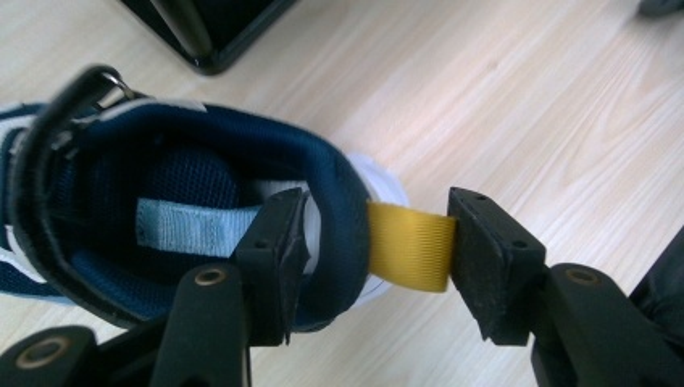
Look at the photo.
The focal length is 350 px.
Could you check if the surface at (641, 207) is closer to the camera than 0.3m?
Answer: Yes.
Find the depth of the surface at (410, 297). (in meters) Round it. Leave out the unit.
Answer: 0.19
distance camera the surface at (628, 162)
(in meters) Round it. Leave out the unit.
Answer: 0.21
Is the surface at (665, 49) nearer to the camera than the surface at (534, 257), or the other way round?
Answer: surface at (534, 257)
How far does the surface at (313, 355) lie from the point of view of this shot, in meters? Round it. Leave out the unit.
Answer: 0.19
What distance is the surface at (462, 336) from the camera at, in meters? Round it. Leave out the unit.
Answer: 0.19
